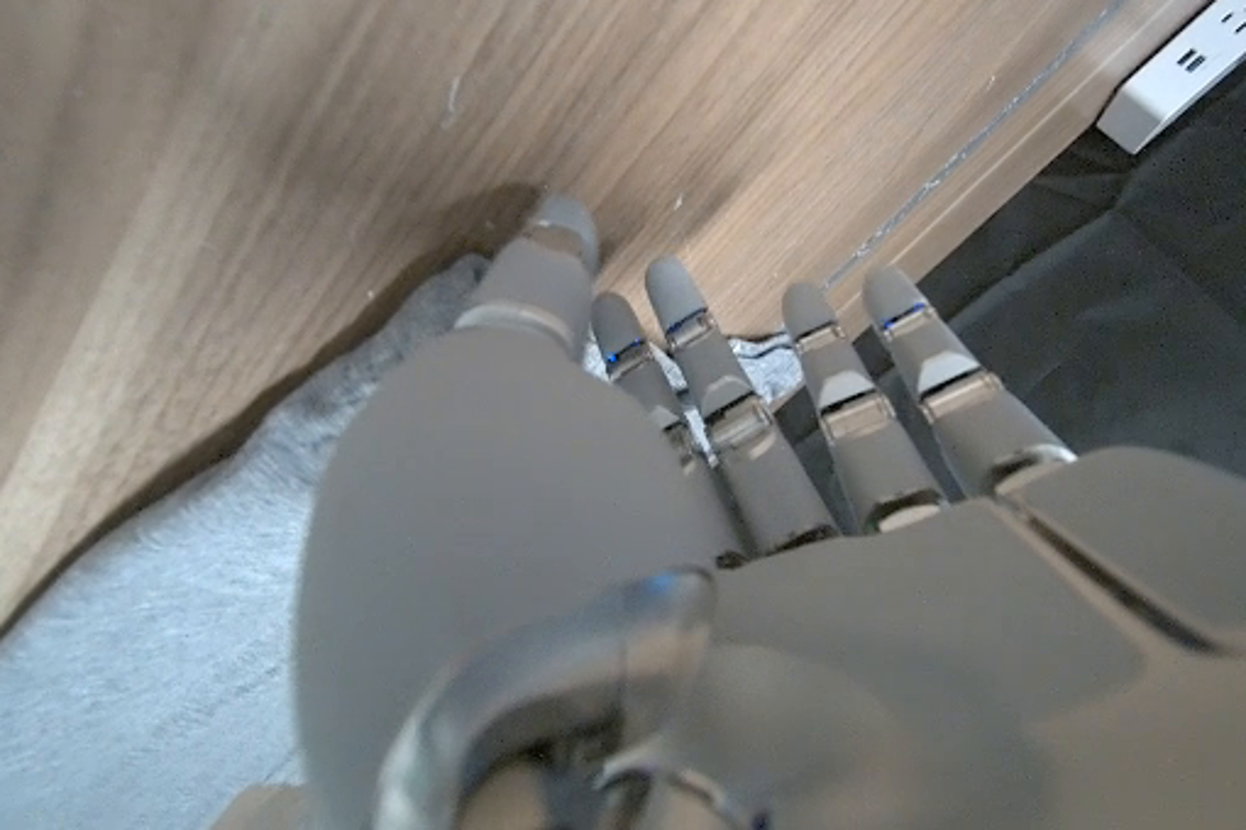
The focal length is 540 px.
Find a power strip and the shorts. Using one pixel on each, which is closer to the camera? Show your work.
Power strip: at (1227, 40), depth ≈ 43.9 cm
Shorts: at (138, 660), depth ≈ 18.0 cm
Compare the depths: 18.0 < 43.9
Closer: shorts
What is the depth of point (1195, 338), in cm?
49.1
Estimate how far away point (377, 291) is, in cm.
13.7
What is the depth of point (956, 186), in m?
0.40
